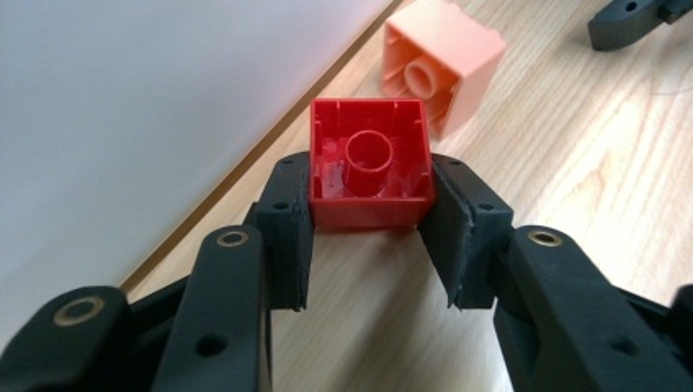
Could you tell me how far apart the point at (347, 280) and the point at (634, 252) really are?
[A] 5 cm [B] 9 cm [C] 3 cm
B
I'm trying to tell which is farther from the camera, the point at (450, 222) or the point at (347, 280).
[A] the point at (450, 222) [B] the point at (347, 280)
B
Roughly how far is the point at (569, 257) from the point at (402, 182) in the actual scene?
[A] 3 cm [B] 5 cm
B
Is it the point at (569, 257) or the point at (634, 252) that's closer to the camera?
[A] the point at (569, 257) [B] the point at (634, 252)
A
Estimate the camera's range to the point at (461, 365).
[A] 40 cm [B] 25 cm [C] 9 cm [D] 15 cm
C
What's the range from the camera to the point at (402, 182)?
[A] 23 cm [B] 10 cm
B
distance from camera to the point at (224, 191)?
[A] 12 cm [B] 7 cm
A
